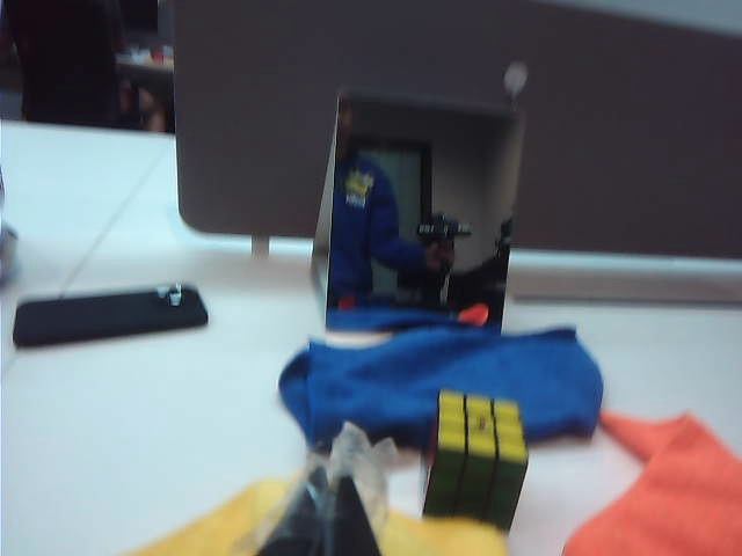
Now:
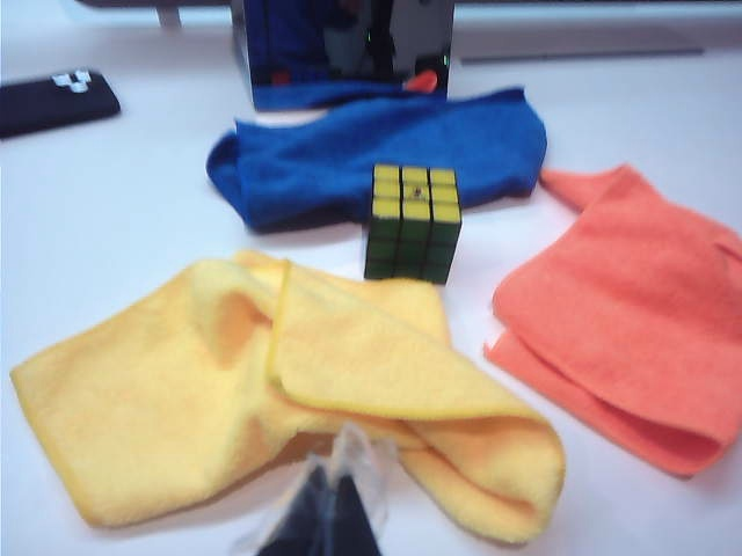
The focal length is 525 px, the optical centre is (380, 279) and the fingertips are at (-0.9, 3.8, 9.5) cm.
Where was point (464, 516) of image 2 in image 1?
out of view
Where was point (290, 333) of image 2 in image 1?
out of view
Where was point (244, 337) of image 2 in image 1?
out of view
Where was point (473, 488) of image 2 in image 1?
out of view
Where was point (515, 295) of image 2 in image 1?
[586, 552]
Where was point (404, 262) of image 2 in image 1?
[466, 499]
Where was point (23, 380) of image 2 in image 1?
out of view
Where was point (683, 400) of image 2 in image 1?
out of view
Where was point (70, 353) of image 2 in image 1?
out of view
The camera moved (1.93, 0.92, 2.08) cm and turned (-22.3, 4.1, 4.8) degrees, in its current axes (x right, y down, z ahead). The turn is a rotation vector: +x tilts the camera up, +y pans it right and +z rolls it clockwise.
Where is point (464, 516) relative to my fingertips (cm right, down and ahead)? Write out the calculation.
Match in image 1: out of view, so can't triangulate
Estimated depth ≈ 24.0 cm
Right of the camera = (x - centre x) · depth / focal length = (464 - 380) · 24.0 / 525 = 3.8 cm
Down from the camera = (y - centre y) · depth / focal length = (516 - 279) · 24.0 / 525 = 10.8 cm
Offset = (right, down, depth) - fingertips = (3.8, 10.8, 24.0) - (-0.9, 3.8, 9.5) = (4.7, 7.0, 14.5) cm
Is that point where the fingertips would close? no
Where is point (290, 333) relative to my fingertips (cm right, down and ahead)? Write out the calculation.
Match in image 1: out of view, so can't triangulate
Estimated depth ≈ 26.1 cm
Right of the camera = (x - centre x) · depth / focal length = (290 - 380) · 26.1 / 525 = -4.5 cm
Down from the camera = (y - centre y) · depth / focal length = (333 - 279) · 26.1 / 525 = 2.7 cm
Offset = (right, down, depth) - fingertips = (-4.5, 2.7, 26.1) - (-0.9, 3.8, 9.5) = (-3.6, -1.1, 16.6) cm
Is that point where the fingertips would close? no
